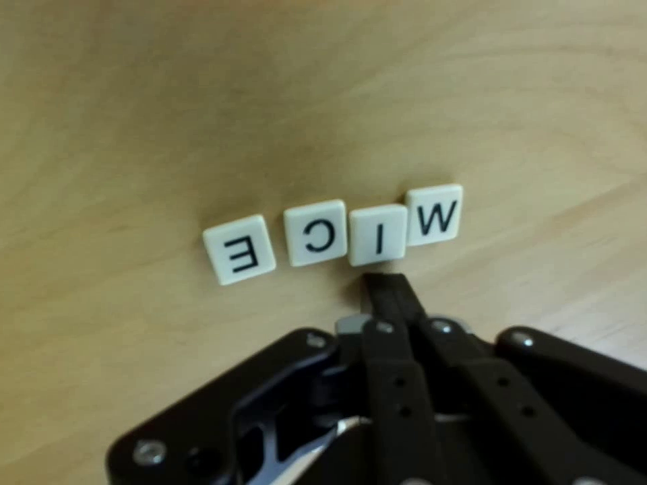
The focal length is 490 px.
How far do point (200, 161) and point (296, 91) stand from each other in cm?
3.2

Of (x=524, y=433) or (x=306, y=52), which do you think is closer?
(x=524, y=433)

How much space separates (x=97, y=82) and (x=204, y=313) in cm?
7.5

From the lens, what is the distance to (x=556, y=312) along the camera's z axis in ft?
0.683

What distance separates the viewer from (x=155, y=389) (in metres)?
0.166

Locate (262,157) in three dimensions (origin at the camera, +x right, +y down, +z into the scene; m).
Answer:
(-0.017, -0.024, 0.137)

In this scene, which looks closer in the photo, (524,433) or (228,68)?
(524,433)

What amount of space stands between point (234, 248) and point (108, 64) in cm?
5.9

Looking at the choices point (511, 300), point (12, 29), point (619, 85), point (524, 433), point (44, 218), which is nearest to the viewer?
point (524, 433)

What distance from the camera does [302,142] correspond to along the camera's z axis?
139mm

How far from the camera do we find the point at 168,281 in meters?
0.147

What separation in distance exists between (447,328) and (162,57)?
0.320 ft

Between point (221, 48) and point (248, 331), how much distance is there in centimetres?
9.0

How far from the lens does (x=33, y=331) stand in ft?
0.465

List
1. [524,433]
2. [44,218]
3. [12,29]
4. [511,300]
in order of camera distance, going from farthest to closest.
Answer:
[511,300] → [44,218] → [12,29] → [524,433]

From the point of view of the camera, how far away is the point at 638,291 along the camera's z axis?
217 millimetres

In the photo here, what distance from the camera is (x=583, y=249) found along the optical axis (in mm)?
194

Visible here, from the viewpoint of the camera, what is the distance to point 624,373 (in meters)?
0.110

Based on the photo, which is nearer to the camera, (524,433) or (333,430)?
(524,433)

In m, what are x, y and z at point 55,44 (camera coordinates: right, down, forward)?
(-0.061, -0.045, 0.109)

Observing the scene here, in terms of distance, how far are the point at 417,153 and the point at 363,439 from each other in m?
0.090

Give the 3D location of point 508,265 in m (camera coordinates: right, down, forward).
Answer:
(0.068, 0.009, 0.186)

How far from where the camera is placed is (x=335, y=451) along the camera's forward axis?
0.088 metres
